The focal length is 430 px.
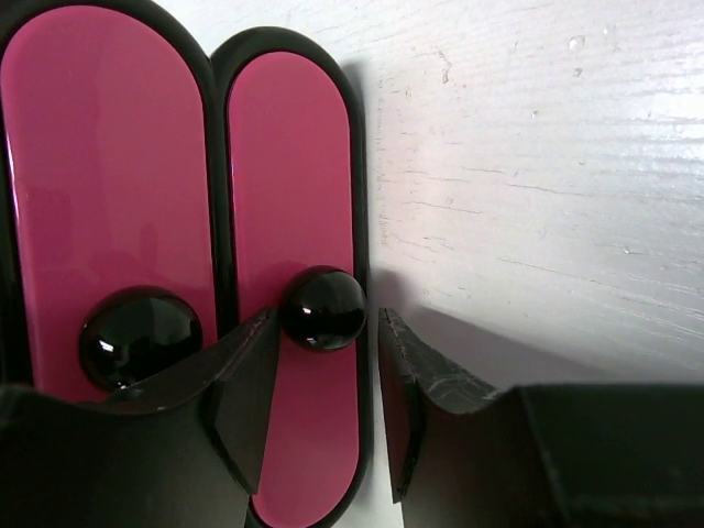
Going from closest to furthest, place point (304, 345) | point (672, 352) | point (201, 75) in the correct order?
point (672, 352)
point (201, 75)
point (304, 345)

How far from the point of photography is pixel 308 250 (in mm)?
149

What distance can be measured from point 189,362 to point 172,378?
0.011m

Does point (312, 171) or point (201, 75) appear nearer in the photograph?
point (201, 75)

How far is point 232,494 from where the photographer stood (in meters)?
0.087

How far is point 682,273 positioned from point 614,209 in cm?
2.1

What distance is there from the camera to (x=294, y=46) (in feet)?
0.456

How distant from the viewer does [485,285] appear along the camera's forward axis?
0.448ft

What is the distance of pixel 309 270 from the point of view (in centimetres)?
14.8

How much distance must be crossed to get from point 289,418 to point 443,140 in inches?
4.31

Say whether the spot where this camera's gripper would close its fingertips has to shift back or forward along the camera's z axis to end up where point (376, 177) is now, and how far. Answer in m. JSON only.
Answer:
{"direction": "forward", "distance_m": 0.020}

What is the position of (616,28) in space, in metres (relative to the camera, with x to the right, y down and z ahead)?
(0.065, -0.057, 0.102)

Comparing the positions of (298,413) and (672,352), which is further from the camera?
(298,413)

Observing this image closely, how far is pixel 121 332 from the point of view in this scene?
108 millimetres

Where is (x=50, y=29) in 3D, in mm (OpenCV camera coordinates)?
(-69, -56, 101)

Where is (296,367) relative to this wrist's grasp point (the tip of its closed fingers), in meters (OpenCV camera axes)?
(-0.011, 0.018, 0.001)

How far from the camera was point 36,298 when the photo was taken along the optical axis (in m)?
0.107

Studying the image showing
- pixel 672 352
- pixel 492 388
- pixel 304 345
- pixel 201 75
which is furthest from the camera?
pixel 304 345

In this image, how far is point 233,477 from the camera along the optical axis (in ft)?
0.288

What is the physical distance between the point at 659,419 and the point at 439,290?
120mm

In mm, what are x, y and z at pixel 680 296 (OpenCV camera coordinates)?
(76, 6, 97)

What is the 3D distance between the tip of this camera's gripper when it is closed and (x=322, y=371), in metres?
0.023

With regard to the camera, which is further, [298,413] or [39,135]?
[298,413]

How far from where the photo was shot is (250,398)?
0.100 m

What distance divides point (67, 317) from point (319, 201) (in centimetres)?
8.2

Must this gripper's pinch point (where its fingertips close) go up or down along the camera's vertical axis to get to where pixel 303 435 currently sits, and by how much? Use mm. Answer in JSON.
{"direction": "down", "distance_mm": 44}

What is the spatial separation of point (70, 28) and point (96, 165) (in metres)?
0.032
